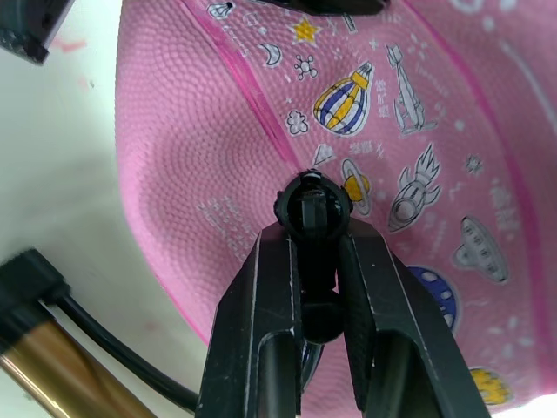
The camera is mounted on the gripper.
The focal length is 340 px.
Q: How far away does the surface at (317, 360) sit from the point where this was shot? (in meters)
A: I'd say 0.095m.
Q: which is nearer, the surface at (271, 280) or the surface at (431, 289)
A: The surface at (271, 280) sits closer.
Q: I'd like the distance from the camera to the surface at (499, 270). (in meters)
A: I'd say 0.082m.
Q: For this image, determine the depth of the surface at (504, 329). (in meters)
A: Its depth is about 0.081m.
